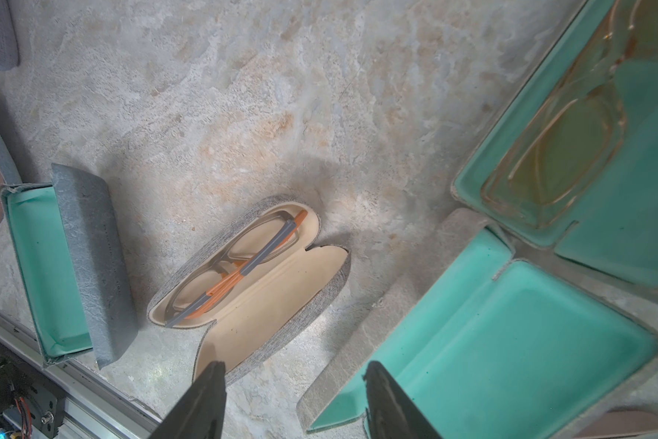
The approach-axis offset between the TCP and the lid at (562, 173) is 0.075 metres.
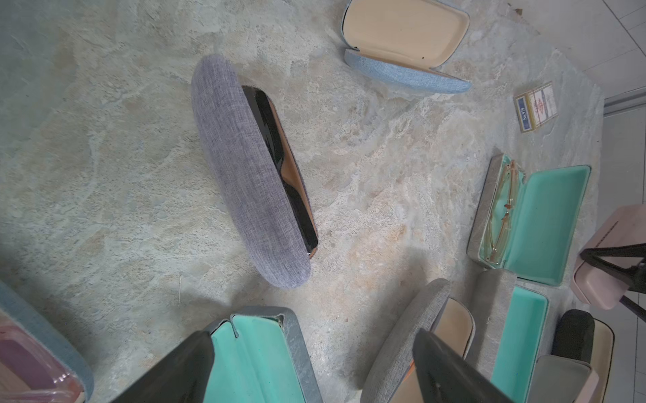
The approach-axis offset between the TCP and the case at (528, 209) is 0.239 metres.
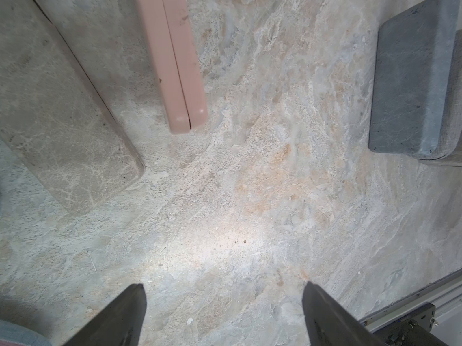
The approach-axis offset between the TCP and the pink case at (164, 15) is 0.088 metres.
